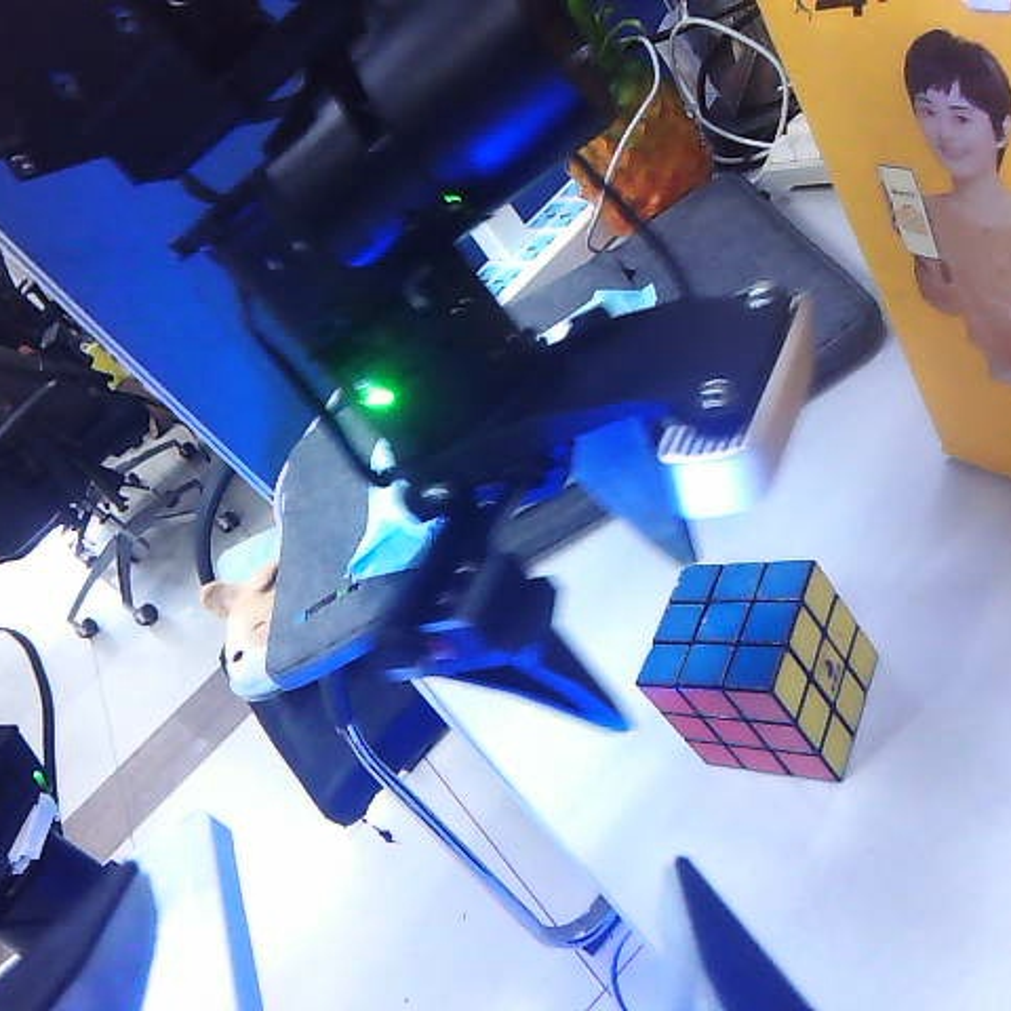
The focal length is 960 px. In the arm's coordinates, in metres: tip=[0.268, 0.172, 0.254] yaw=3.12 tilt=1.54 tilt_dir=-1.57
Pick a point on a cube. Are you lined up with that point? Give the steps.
Cube: pixel (761, 664)
Where the gripper would land if lowered vertically: below the image
Error right in the image ≈ 0.000 m
Error up in the image ≈ 0.185 m
Image right, in the arm's axes = (cos(yaw), sin(yaw)) = (cos(3.12), sin(3.12)) = (-1.000, 0.022)
Image up, in the arm's axes = (-sin(yaw), cos(yaw)) = (-0.022, -1.000)
Move = error right × image right + error up × image up = 0.000 × (-1.000, 0.022) + 0.185 × (-0.022, -1.000) = (-0.004, -0.185) m
Goal = tip + move = (0.268, 0.172) + (-0.004, -0.185) = (0.264, -0.013) m
Length of the move = √((-0.004)² + (-0.185)²) = 0.185 m
Lined up (within 0.02 m)? 0.185 ≥ 0.02, so no
